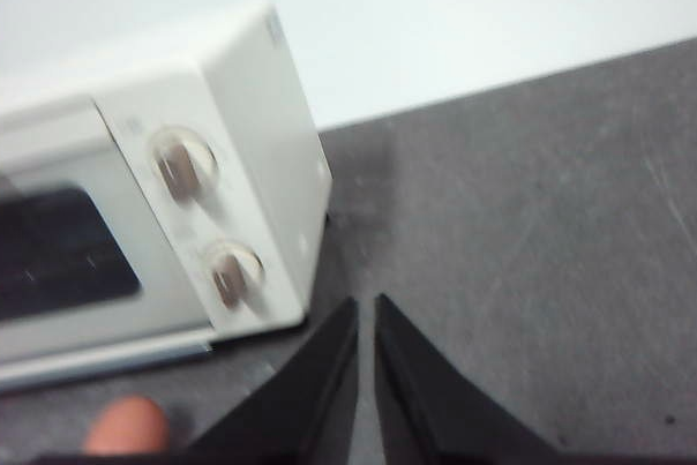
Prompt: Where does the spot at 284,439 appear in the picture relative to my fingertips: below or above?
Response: Below.

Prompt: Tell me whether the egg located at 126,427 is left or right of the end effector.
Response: Left.

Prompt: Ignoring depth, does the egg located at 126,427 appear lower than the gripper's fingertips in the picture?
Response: Yes.

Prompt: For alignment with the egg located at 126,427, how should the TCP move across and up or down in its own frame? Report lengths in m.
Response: Left by 0.135 meters / down by 0.163 meters.

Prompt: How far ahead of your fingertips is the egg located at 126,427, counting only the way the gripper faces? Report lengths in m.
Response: About 0.123 meters.

